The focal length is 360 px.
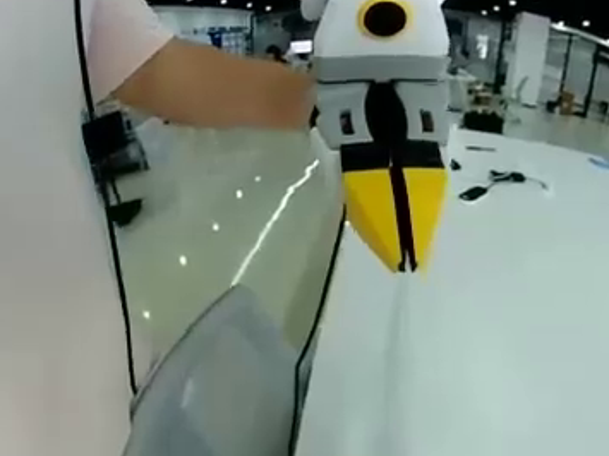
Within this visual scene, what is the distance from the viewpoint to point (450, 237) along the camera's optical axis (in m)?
0.749

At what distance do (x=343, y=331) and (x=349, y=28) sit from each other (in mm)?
447

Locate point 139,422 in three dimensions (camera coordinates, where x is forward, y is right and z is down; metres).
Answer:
(0.278, -0.165, 0.164)

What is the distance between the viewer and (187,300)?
219.5 cm

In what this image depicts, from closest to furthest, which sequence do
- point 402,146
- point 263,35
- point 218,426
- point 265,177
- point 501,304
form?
point 402,146 < point 218,426 < point 501,304 < point 265,177 < point 263,35

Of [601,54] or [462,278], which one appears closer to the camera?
[462,278]

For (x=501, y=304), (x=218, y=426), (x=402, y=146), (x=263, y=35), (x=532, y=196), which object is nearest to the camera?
(x=402, y=146)

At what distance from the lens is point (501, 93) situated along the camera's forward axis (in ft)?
18.169

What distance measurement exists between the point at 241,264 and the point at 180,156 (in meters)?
2.888

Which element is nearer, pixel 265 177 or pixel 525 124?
pixel 265 177

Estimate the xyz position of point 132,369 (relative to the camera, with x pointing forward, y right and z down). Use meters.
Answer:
(0.313, -0.178, 0.125)

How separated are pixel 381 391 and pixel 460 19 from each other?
6.916 m

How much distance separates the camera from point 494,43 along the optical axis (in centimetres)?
529.2

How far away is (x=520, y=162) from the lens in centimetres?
121.6

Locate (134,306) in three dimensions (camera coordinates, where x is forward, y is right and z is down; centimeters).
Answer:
(219.6, -115.2, 44.3)

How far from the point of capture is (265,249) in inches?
102.68

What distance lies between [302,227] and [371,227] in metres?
2.701

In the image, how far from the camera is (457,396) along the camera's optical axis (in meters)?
0.406

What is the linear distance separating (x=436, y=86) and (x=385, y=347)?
403 millimetres

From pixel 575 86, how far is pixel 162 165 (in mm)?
6655

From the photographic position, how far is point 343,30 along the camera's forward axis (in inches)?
7.31

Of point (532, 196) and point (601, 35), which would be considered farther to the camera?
point (601, 35)

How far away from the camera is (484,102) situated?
16.879ft
